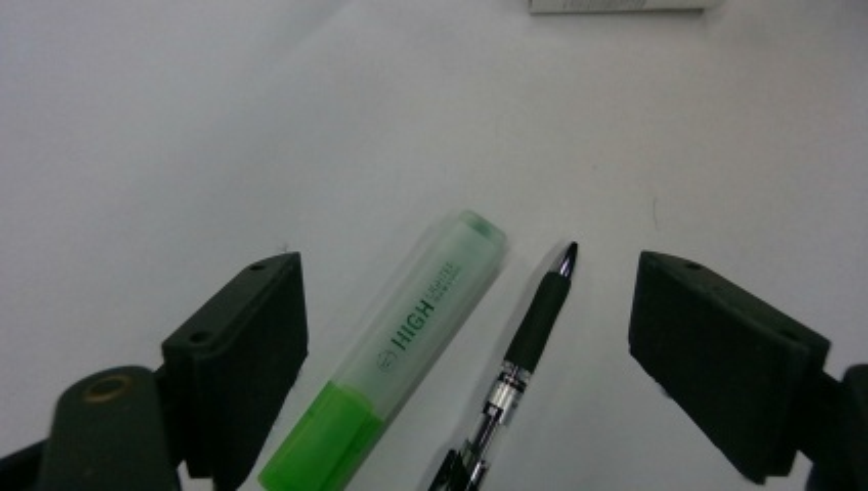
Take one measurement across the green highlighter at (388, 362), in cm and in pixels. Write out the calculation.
Physical size ≈ 2.4 cm
Endpoints: (361, 343), (416, 382)
Apparent size = √((416 - 361)² + (382 - 343)²) = 67 px
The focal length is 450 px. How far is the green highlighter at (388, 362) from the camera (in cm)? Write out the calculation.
Depth = focal length · physical size / apparent size = 450 · 2.4 / 67 = 16.1 cm
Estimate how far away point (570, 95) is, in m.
0.20
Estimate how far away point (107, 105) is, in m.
0.19
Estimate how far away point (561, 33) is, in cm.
21.2
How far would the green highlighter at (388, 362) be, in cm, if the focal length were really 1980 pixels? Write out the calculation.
Depth = focal length · physical size / apparent size = 1980 · 2.4 / 67 = 70.9 cm
